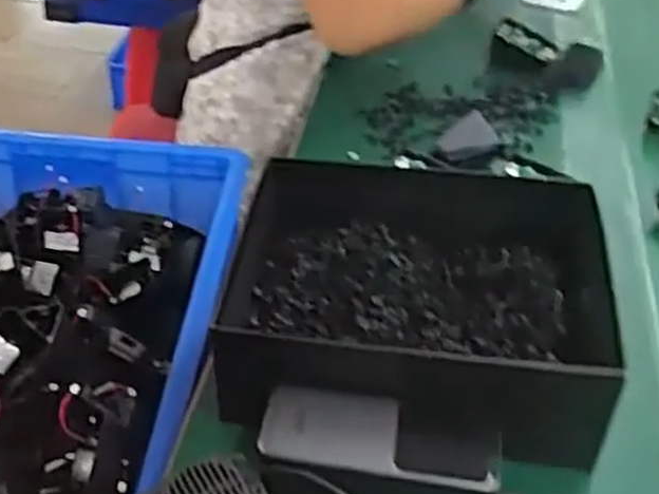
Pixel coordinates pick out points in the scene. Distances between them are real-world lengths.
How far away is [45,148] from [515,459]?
0.572 meters

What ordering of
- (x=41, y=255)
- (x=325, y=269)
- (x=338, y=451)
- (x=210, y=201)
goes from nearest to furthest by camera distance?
(x=338, y=451)
(x=325, y=269)
(x=41, y=255)
(x=210, y=201)

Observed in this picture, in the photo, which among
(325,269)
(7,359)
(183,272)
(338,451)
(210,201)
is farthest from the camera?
(210,201)

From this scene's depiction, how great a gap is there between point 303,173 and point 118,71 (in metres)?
1.676

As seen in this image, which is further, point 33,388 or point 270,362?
point 33,388

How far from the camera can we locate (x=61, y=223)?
2.513 ft

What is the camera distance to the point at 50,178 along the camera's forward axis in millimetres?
839

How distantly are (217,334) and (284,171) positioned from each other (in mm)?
170

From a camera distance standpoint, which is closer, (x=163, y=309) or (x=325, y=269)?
(x=325, y=269)

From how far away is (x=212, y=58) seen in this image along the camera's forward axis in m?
1.007

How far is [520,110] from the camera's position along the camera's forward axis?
2.808 ft

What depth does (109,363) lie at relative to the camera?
622 millimetres

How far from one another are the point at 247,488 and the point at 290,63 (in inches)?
24.66

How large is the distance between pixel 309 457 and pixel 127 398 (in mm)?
187

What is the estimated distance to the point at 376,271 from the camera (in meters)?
0.604

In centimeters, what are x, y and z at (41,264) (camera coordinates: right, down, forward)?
(-24.6, 1.4, 69.0)

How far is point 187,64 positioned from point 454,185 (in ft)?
1.821

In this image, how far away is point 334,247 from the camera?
0.619m

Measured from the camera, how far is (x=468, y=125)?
2.420ft

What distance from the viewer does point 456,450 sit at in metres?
0.508

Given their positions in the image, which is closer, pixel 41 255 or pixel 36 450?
pixel 36 450

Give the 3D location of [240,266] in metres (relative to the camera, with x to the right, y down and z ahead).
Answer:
(-0.066, 0.014, 0.600)

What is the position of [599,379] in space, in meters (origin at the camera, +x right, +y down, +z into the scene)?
(0.142, 0.070, 0.461)
